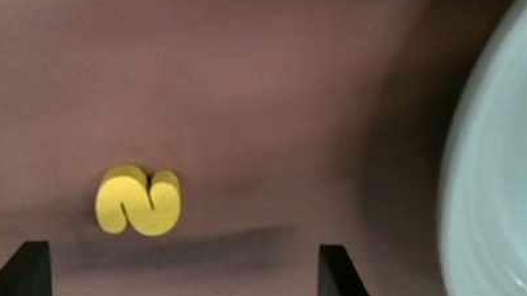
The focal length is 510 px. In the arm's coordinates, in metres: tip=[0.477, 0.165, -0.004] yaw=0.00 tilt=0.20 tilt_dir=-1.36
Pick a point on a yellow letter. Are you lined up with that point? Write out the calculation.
Yellow letter: at (127, 198)
Where the gripper would land: (188, 255)
Offset right in the image ≈ -0.018 m
Offset up in the image ≈ 0.026 m
Image right, in the arm's axes = (cos(yaw), sin(yaw)) = (cos(0.00), sin(0.00)) = (1.000, 0.000)
Image up, in the arm's axes = (-sin(yaw), cos(yaw)) = (0.000, 1.000)
Move = offset right * image right + offset up * image up = -0.018 * (1.000, 0.000) + 0.026 * (0.000, 1.000) = (-0.018, 0.026) m
New position = tip + move = (0.477, 0.165) + (-0.018, 0.026) = (0.459, 0.191) m
Distance to move = sqrt((-0.018)^2 + 0.026^2) = 0.032 m
Lined up (within 0.02 m)? 0.032 >= 0.02, so no
